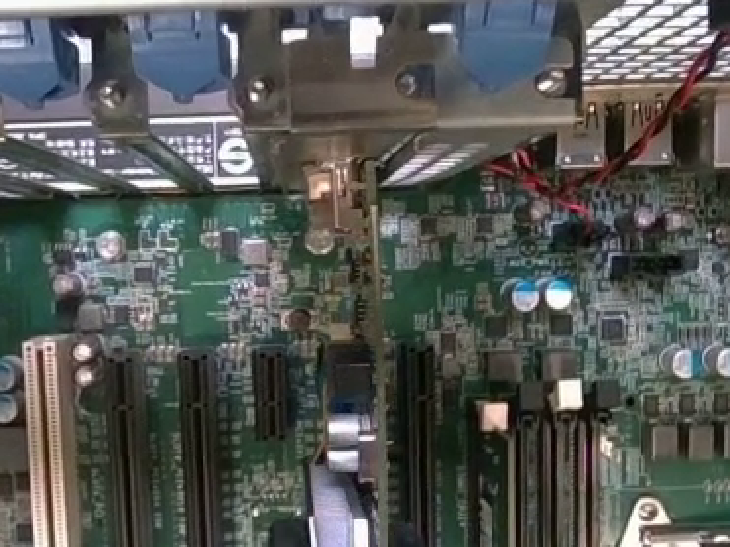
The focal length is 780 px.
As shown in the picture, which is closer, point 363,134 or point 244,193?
point 363,134

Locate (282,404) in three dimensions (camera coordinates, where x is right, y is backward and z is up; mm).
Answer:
(-23, -212, -36)

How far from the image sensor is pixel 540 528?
0.738 ft

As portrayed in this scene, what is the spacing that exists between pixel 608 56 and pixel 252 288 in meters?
0.108

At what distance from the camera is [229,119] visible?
4.31 inches

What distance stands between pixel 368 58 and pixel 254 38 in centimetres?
1.6

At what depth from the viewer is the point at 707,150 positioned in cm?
20.3

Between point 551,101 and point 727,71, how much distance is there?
0.093 meters

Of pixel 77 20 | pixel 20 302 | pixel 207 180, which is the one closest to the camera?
pixel 77 20

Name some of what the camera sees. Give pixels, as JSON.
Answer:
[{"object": "gpu", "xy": [341, 498]}]

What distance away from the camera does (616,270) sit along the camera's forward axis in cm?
22.4

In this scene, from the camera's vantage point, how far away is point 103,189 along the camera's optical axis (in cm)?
20.2

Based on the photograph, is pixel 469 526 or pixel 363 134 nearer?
pixel 363 134

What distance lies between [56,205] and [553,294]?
0.139 meters

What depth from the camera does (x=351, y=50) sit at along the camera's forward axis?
0.109 metres

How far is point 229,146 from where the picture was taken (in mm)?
137

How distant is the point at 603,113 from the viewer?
0.676ft

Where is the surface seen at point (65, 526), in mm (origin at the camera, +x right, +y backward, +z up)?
(-81, -201, -69)
